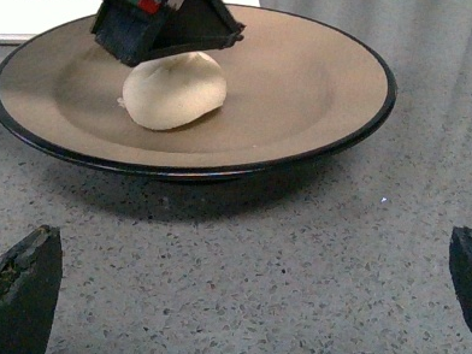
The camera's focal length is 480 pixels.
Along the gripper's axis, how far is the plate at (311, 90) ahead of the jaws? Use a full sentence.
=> Moving straight along its axis, the tool tip reaches the level of the plate at (311, 90) after 194 mm.
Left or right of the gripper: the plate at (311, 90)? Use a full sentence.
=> The side of the gripper that the plate at (311, 90) is on is the right.
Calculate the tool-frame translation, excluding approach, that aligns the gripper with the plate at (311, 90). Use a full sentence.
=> The alignment correction needed for the plate at (311, 90) in the tool frame is 56 mm right and 56 mm down.
